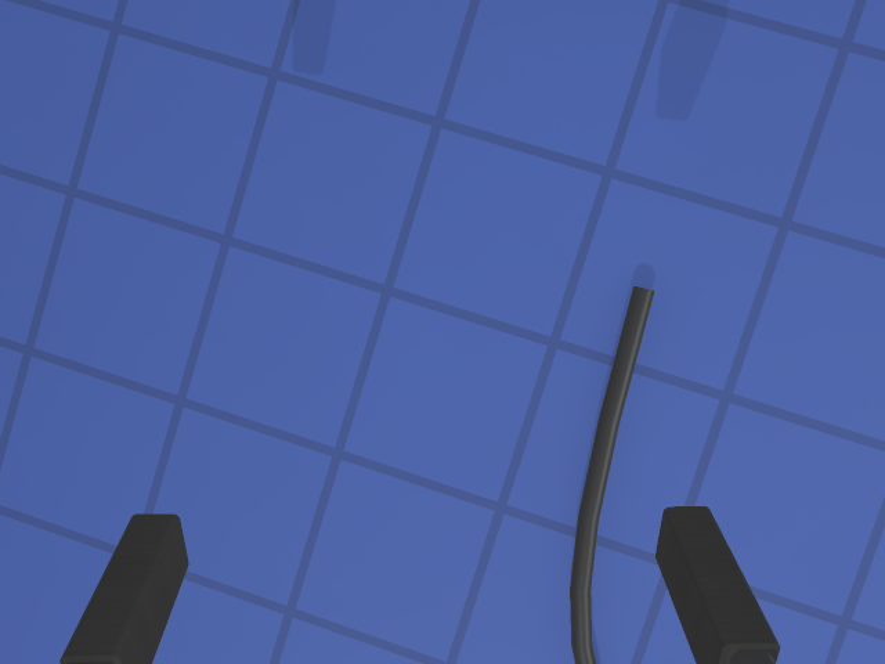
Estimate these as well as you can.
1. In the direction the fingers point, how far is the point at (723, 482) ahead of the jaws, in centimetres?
About 5.7 cm.
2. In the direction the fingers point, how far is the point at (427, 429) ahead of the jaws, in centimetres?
About 7.1 cm.
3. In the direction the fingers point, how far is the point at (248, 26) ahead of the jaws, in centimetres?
About 12.0 cm.
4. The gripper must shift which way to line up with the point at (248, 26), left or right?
Left.
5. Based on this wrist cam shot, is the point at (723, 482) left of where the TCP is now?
No.
